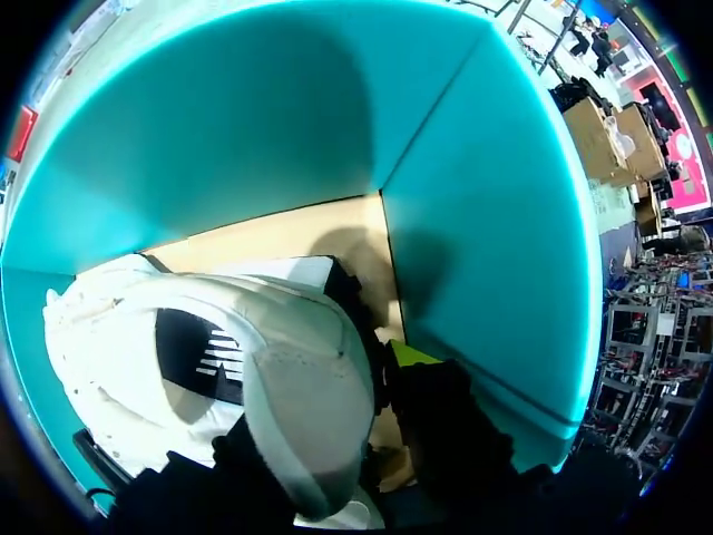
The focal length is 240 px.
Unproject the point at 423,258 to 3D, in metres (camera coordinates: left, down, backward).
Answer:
(-0.029, 0.001, -0.109)

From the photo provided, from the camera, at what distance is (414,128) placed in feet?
0.270

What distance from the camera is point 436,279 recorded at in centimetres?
10.0

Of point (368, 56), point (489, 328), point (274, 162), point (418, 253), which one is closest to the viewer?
point (368, 56)

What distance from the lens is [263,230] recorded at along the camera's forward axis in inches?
5.84

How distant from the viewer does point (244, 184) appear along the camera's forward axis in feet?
0.313

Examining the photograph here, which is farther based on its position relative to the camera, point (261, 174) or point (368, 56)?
point (261, 174)

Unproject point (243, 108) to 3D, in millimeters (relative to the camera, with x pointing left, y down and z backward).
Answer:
(32, -40, -49)

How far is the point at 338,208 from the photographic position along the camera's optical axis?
0.511 ft

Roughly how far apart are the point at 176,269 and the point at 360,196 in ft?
0.489

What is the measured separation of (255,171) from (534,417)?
13.0 cm

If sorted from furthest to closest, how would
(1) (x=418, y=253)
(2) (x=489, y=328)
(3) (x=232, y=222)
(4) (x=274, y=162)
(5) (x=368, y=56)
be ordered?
(3) (x=232, y=222) > (1) (x=418, y=253) > (4) (x=274, y=162) > (2) (x=489, y=328) > (5) (x=368, y=56)

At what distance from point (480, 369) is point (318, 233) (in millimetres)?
123

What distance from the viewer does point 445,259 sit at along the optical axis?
0.289ft

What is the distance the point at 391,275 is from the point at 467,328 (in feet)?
0.282

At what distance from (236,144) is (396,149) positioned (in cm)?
6.8

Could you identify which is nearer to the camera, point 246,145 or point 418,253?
point 246,145

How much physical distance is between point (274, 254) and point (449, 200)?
0.379ft

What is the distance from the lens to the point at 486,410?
6.4 cm

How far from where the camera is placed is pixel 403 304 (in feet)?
0.506

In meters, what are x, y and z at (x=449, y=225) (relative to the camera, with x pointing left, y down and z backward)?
(-0.031, -0.011, -0.080)

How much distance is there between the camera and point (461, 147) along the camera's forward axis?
61mm

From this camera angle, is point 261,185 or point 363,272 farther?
point 363,272
